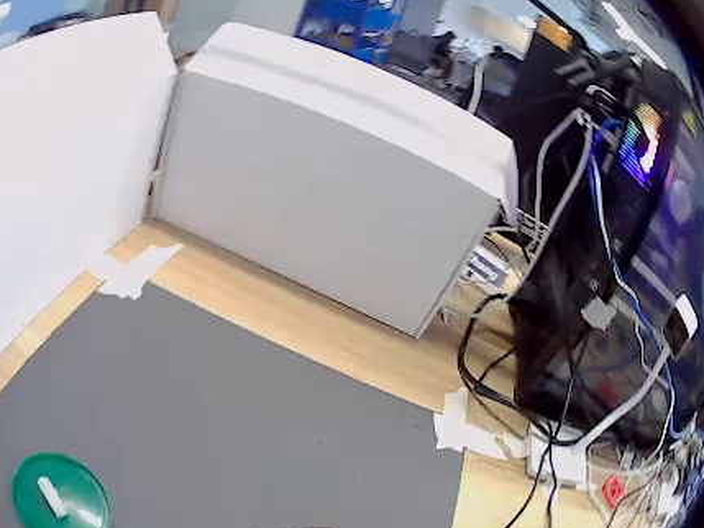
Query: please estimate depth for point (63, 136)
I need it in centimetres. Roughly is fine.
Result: Roughly 29 cm
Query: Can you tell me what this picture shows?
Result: A wooden work table with a dark grey mat taped down, a round green dish holding a white object, white panels around the back, and a tangle of cables beside dark computer equipment on the right.
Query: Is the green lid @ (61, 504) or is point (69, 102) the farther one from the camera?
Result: Point (69, 102)
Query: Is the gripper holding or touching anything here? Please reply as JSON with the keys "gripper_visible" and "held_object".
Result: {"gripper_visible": false, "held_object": null}
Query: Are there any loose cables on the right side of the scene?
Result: Yes, a tangle of them.
